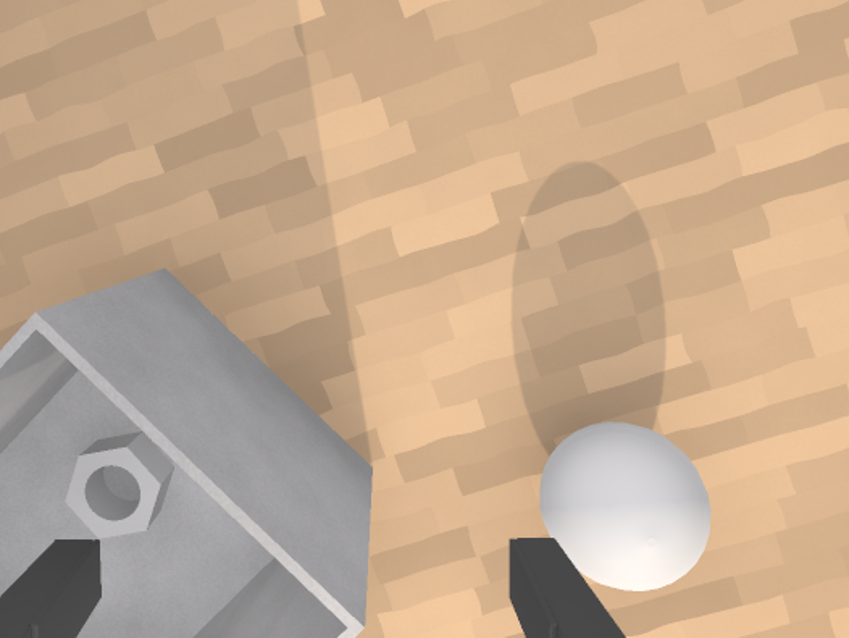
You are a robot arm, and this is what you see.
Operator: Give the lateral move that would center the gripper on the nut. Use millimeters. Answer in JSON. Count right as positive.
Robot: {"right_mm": -65}
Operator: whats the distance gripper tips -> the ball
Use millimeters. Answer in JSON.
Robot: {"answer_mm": 81}
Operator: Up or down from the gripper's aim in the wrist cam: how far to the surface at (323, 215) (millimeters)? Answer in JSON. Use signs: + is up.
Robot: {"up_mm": 73}
